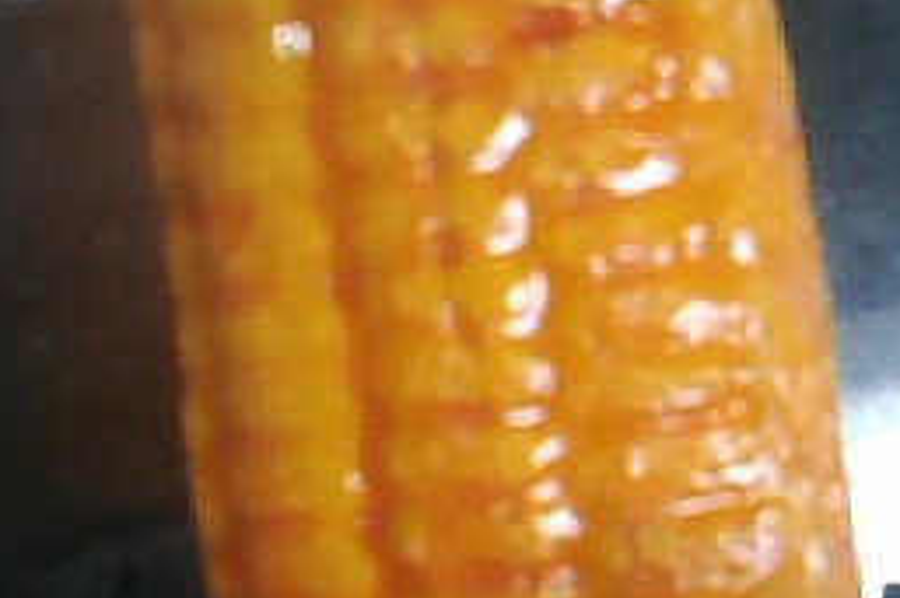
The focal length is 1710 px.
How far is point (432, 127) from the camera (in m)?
0.082
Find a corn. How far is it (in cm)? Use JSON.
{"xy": [513, 417], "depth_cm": 8.3}
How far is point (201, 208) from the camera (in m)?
0.085
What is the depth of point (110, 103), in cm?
13.8
